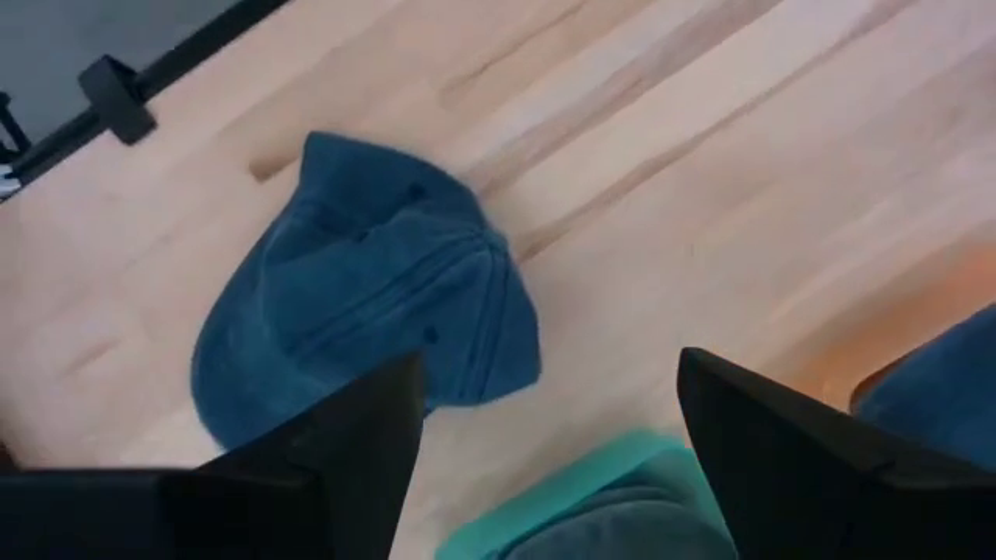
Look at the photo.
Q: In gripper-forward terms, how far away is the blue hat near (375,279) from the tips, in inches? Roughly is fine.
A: 6 in.
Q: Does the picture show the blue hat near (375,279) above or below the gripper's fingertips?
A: Above.
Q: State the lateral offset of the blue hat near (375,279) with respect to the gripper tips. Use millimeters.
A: Left by 74 mm.
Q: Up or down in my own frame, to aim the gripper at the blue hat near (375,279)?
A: Down.
